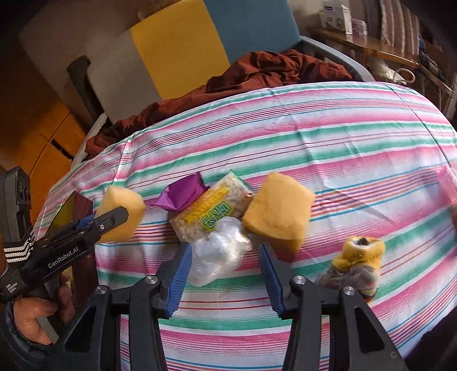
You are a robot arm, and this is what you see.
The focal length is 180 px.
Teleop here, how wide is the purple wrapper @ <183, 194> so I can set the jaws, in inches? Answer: 1.3 inches
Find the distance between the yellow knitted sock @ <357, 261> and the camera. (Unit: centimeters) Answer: 9.5 centimeters
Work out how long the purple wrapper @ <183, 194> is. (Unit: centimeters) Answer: 5.5 centimeters
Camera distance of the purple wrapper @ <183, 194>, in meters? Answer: 0.186 meters
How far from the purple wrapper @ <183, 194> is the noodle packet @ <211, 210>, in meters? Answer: 0.035 meters
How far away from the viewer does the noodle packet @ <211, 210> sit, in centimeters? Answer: 19.0 centimeters
